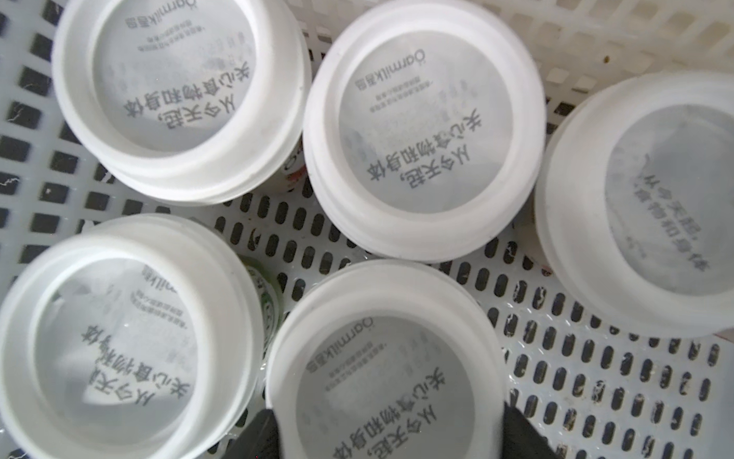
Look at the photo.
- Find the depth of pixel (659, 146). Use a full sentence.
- The range from the camera to pixel (659, 146) is 9.2 centimeters.
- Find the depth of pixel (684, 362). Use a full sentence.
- The range from the camera to pixel (684, 362) is 15.7 centimeters.
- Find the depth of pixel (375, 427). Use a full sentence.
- The range from the camera to pixel (375, 427) is 8.4 centimeters.
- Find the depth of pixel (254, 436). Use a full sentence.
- The range from the camera to pixel (254, 436) is 7.9 centimeters.
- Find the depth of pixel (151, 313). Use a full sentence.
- The range from the camera to pixel (151, 313) is 10.4 centimeters.
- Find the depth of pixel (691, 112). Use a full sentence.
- The range from the camera to pixel (691, 112) is 9.0 centimeters.
